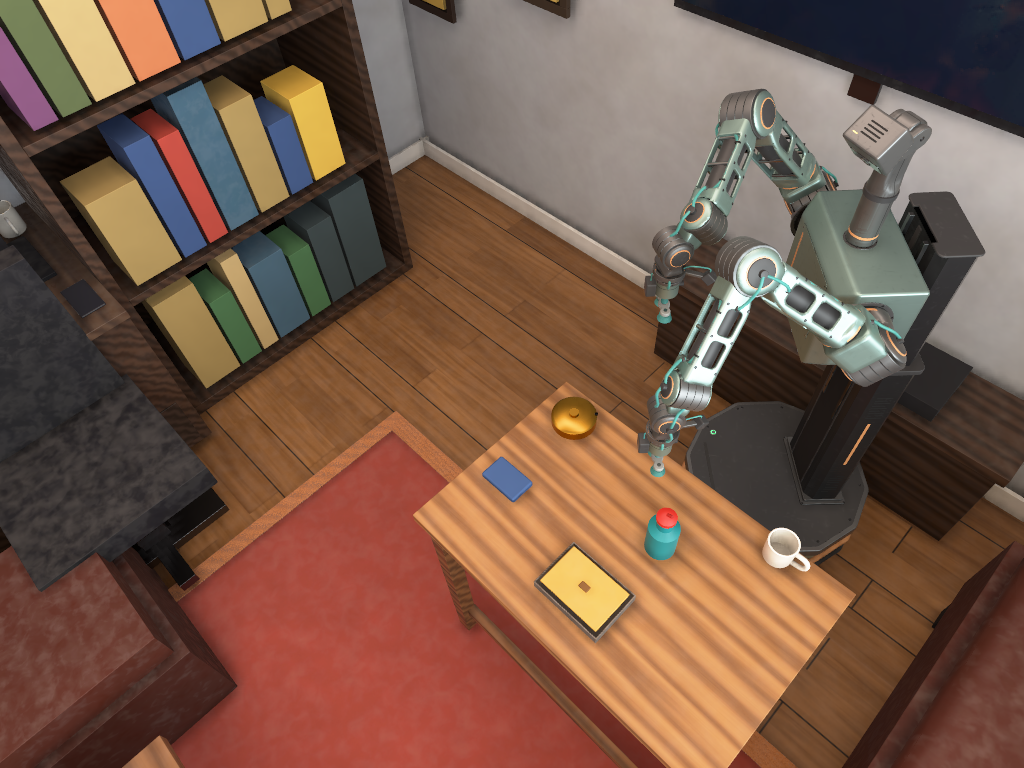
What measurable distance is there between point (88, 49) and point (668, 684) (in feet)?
7.01

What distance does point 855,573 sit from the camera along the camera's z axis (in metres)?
2.36

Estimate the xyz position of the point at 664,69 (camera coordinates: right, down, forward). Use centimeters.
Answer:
(51.4, -106.1, 243.4)

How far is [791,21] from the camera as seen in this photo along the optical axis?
1979 mm

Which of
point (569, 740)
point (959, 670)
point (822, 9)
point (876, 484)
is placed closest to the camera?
point (959, 670)

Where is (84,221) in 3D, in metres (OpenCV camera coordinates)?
(-1.576, -0.599, 2.661)

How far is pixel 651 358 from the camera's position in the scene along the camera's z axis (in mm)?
2943

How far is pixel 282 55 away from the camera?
2.91 m

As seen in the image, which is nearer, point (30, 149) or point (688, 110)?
point (30, 149)

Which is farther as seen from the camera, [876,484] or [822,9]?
[876,484]

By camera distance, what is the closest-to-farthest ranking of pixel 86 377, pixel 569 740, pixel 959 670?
pixel 959 670 < pixel 569 740 < pixel 86 377

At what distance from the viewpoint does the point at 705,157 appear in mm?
2535

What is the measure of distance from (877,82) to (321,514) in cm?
218.6

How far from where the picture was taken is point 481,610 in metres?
2.34

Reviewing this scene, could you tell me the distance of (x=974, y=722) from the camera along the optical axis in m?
1.53

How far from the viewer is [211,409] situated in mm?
2917

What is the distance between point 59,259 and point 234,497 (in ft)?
3.26

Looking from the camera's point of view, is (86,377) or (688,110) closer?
(86,377)

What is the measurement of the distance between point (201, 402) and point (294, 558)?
820 mm

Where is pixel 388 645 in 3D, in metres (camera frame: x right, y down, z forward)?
(-0.391, 0.829, 2.288)

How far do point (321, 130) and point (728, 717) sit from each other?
2251 millimetres

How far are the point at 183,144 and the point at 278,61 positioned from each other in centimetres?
86.2

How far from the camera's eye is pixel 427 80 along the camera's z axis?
3494mm
